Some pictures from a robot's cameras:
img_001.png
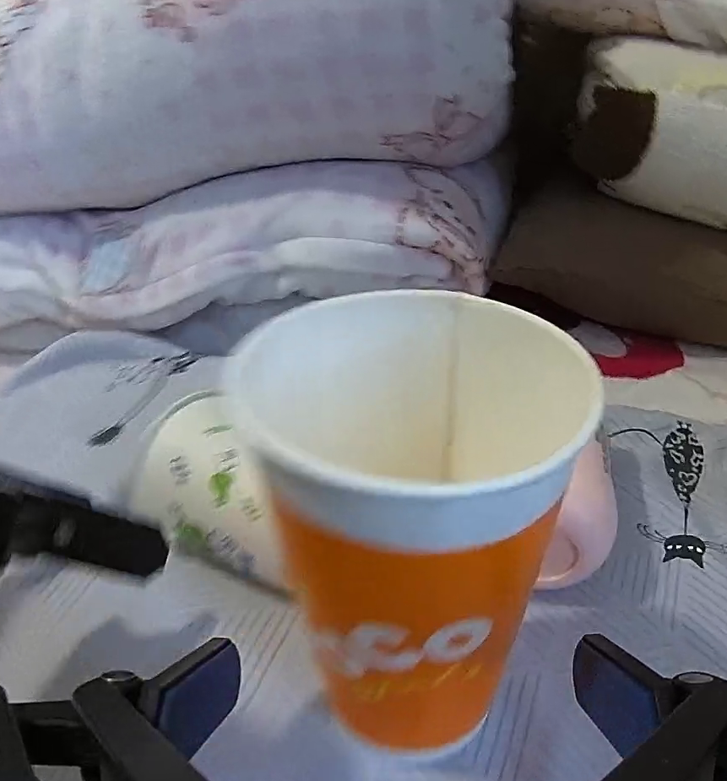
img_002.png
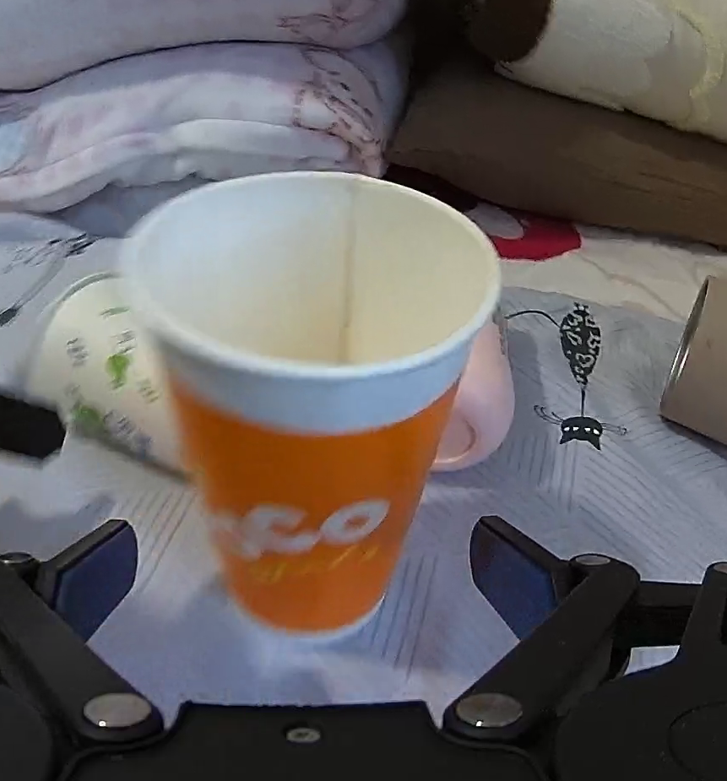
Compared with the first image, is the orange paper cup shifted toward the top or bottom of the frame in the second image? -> Top
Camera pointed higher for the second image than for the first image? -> No
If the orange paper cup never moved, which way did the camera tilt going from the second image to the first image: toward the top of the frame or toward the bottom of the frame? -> Toward the top of the frame
